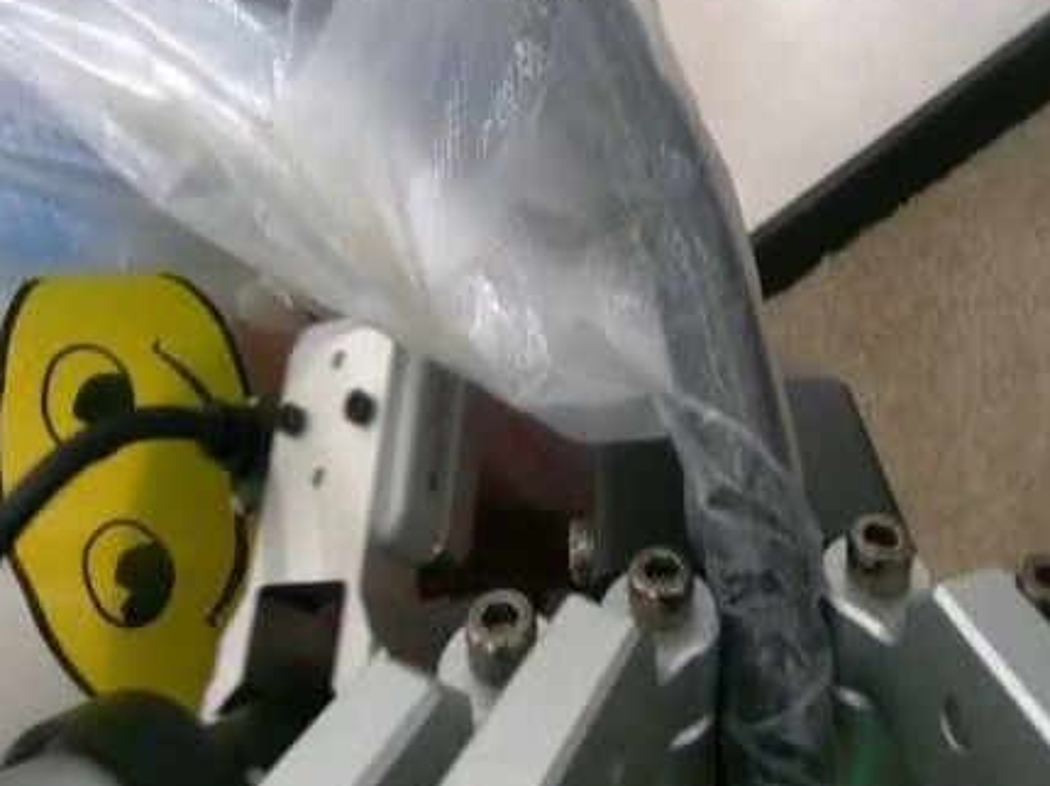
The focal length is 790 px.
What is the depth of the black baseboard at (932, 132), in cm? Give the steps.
Actual size ~ 4.6 cm
Edges: (918, 112), (955, 163)
Size in pixels = sqrt((955 - 918)**2 + (163 - 112)**2) = 63 px
Depth = focal length * actual size / size in pixels = 790 * 4.6 / 63 = 57.7 cm
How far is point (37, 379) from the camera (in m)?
0.179
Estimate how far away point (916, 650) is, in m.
0.083
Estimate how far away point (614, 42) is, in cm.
9.7
